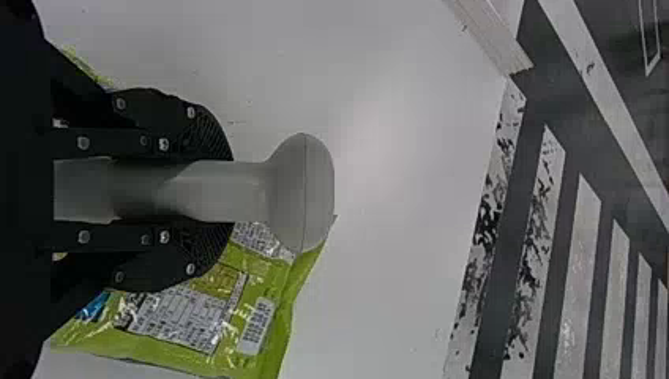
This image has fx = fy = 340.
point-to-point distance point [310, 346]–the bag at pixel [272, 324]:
9.2cm
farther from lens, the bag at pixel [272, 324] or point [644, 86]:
Point [644, 86]
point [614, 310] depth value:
321.6cm
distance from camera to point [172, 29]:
27.5cm
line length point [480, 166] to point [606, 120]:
379.4cm
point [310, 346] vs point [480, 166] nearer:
Point [310, 346]
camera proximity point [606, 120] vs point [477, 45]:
Point [477, 45]
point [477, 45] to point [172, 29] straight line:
46.9cm
